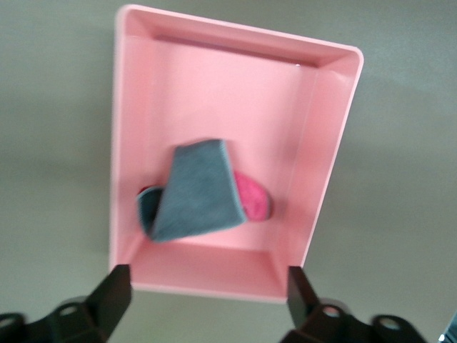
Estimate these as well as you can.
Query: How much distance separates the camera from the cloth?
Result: Somewhere near 15.3 inches.
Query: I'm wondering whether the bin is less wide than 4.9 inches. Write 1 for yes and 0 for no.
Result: 0
